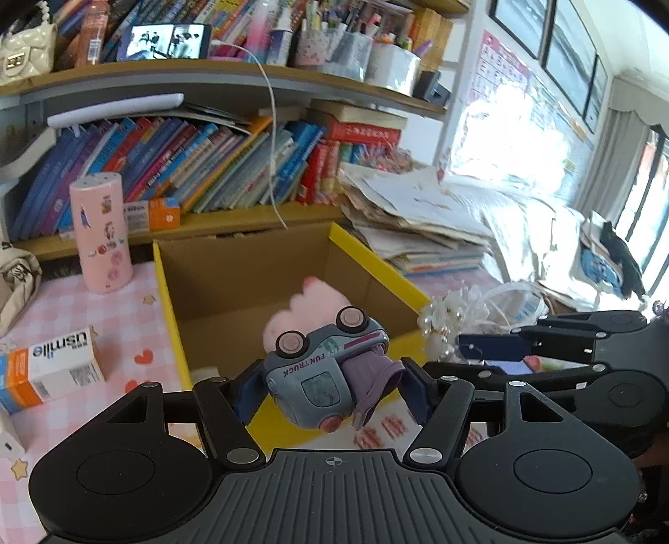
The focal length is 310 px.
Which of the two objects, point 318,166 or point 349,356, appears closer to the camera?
point 349,356

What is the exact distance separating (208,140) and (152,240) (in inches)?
8.06

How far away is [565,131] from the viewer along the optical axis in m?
1.568

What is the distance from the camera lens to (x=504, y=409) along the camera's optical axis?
77 millimetres

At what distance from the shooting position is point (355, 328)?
0.432 feet

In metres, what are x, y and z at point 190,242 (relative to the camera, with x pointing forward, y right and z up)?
(0.318, -0.162, 0.052)

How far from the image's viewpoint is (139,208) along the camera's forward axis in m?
0.446

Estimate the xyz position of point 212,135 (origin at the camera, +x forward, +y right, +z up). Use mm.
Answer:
(490, -226, 281)

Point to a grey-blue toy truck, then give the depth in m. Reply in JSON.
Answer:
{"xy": [318, 373], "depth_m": 0.120}

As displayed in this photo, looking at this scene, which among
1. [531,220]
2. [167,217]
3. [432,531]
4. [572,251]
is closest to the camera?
[432,531]

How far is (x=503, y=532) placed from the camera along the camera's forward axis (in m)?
0.036

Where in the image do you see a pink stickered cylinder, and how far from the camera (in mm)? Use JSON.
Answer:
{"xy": [102, 235], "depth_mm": 331}

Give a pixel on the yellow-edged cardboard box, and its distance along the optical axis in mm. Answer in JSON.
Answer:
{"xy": [166, 293], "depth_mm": 233}

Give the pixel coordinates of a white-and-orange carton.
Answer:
(49, 368)

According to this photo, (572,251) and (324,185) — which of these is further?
(572,251)

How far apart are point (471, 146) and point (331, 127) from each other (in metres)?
0.868

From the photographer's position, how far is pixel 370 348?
130 millimetres

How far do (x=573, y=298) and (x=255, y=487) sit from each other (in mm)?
1615

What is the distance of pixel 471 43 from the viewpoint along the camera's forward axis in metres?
0.514

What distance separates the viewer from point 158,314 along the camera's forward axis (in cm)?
37.0

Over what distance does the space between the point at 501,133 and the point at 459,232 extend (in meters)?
1.113
